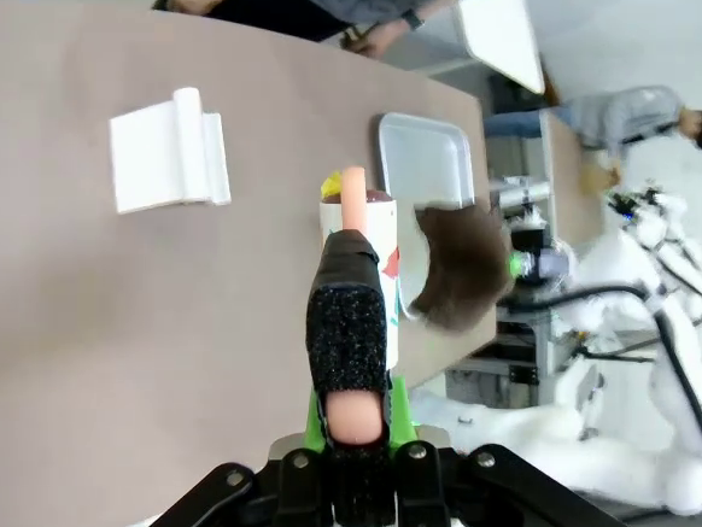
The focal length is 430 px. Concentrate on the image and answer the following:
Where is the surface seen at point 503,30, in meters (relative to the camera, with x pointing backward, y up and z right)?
(-1.279, 0.799, 0.511)

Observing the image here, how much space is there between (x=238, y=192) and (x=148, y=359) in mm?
230

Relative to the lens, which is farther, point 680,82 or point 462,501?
point 680,82

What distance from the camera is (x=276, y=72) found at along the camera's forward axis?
22.59 inches

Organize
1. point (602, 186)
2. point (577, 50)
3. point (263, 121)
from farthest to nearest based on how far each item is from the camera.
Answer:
point (577, 50)
point (602, 186)
point (263, 121)

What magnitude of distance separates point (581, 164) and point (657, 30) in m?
1.47

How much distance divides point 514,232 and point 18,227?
1.995ft

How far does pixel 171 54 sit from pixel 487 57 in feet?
3.30

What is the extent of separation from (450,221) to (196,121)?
1.014ft

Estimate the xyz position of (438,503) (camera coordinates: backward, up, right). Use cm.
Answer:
(-8.4, -5.2, 1.9)

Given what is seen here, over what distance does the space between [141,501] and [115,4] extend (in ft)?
1.90

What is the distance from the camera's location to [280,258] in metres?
0.58

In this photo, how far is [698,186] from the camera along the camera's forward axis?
265.2 cm

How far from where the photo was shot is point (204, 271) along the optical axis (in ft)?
1.62

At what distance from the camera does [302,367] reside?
1.984ft

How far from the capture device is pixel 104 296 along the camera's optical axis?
0.40 meters

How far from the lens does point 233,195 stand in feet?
1.72

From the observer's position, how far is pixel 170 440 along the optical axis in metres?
0.45

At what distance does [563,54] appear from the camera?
3189 millimetres

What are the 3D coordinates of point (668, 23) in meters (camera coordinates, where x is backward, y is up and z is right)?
(-2.274, 1.858, 2.347)

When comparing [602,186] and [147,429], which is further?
[602,186]

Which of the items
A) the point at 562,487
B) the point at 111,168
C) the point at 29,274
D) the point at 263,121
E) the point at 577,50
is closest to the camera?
the point at 562,487

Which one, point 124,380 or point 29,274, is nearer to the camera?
point 29,274
